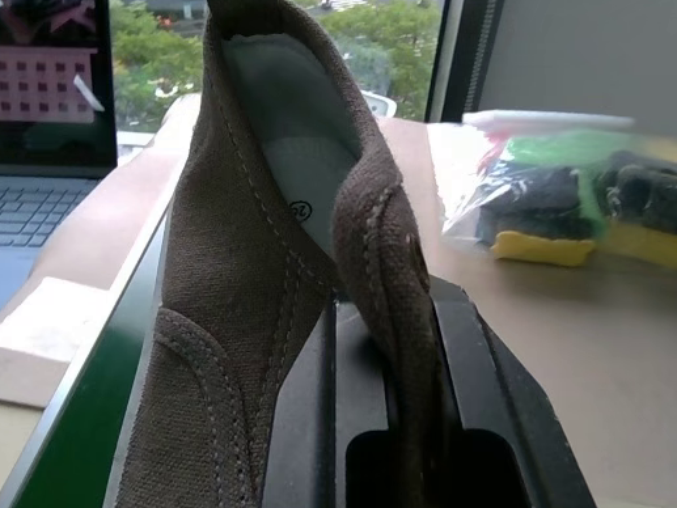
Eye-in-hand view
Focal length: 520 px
The depth at point [284, 223] is 0.12 metres.
The segment joining point [335, 160] and point [178, 483] has a length of 0.08 metres.
The actual distance between point [311, 127] and point [235, 424] is close to 0.07 metres.
The distance separating point [84, 276] and point [284, 223] is roughly 0.26 metres.
The photo places point [84, 276] at a depth of 0.34 metres.
Between point [178, 483] and point [335, 160], the one closer to the camera is point [178, 483].
When point [311, 127] and point [235, 424] are compared by camera distance, the farther is point [311, 127].
The z-distance from the camera to point [190, 231] is 0.13 metres.
